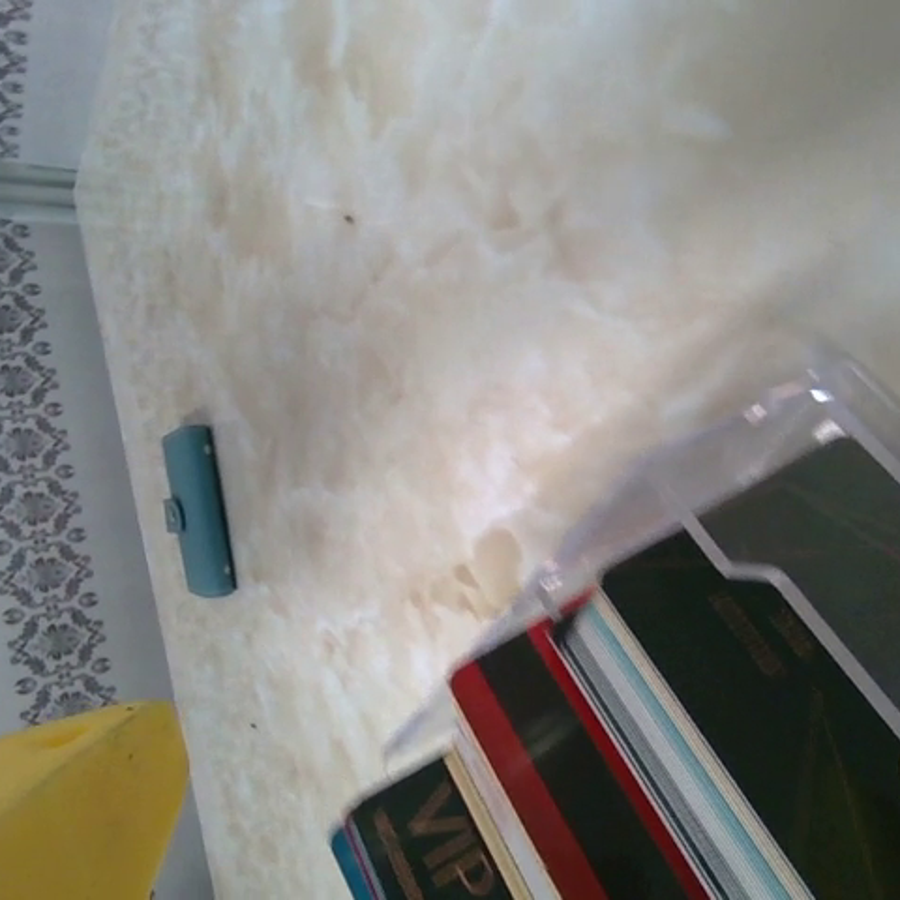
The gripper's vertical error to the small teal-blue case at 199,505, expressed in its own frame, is 143 millimeters down.
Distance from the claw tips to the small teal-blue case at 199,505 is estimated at 401 millimeters.
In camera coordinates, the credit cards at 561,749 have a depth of 119 millimeters.
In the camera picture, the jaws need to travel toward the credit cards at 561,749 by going down.
